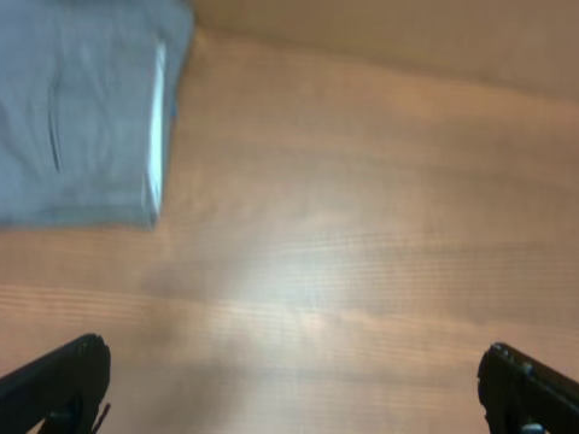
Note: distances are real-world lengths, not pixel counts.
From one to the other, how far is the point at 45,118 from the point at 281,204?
280 millimetres

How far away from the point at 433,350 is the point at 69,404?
48.6cm

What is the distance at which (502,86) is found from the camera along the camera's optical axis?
0.619m

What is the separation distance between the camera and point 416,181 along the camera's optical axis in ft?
1.800

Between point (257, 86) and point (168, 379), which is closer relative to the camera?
point (168, 379)

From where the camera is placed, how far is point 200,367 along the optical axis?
1.444 feet

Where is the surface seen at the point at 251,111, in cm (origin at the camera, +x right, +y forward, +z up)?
(-5.1, 53.3, 14.3)

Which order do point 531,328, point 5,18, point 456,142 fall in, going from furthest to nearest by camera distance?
point 456,142, point 531,328, point 5,18

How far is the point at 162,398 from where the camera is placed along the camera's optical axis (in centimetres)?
42.6

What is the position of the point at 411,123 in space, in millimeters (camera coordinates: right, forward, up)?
(180, 572, 137)

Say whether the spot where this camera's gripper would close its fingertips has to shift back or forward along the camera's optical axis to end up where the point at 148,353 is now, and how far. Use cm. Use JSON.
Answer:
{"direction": "forward", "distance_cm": 33.9}

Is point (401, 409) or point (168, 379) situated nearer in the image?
point (168, 379)

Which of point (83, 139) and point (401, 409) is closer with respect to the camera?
point (83, 139)

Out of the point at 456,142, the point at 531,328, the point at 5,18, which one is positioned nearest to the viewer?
the point at 5,18

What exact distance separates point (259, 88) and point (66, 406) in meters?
0.512

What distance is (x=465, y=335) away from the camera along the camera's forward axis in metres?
0.502

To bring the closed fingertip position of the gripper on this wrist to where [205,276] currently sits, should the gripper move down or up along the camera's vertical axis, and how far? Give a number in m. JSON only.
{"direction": "down", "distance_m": 0.037}

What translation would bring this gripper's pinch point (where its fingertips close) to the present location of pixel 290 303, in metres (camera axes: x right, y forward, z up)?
(0.000, 0.380, -0.070)

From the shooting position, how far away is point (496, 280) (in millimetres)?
530

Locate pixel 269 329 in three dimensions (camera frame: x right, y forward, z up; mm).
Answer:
(-23, 463, -133)

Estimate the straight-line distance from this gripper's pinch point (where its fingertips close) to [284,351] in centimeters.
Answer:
38.5

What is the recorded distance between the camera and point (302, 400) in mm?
449

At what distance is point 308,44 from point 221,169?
0.751 ft

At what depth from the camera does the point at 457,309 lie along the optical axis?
509mm

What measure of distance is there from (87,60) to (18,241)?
0.216 metres

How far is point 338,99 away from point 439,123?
15.8cm

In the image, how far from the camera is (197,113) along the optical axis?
0.519 metres
